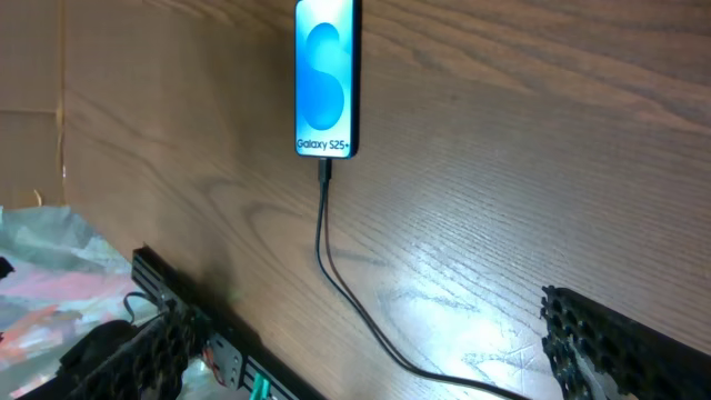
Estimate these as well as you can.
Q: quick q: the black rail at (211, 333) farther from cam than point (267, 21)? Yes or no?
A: Yes.
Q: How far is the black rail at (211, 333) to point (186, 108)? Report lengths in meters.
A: Roughly 0.315 meters.
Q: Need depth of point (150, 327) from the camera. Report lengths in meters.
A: Its depth is about 0.084 meters.
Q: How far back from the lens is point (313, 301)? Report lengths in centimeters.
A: I'd say 41.3 centimeters.
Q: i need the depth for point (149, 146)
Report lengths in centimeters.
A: It's 57.2 centimeters away.
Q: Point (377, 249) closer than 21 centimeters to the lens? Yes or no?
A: No.
